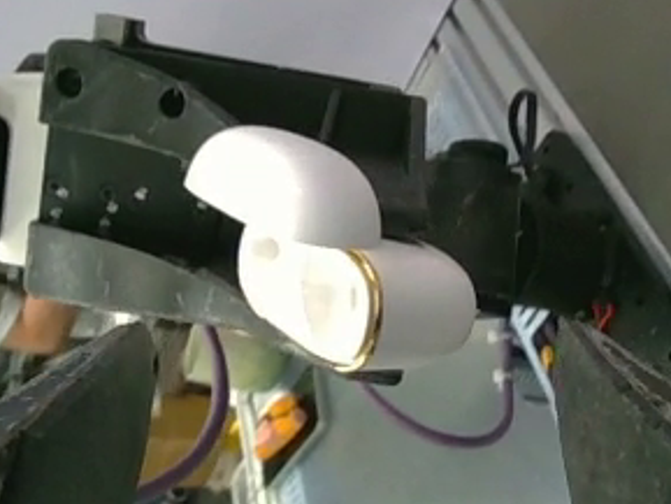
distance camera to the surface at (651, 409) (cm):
10.3
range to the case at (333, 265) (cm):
16.1
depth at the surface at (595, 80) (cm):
57.5
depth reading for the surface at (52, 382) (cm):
11.5
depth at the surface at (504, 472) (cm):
59.6
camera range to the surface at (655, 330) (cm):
48.5
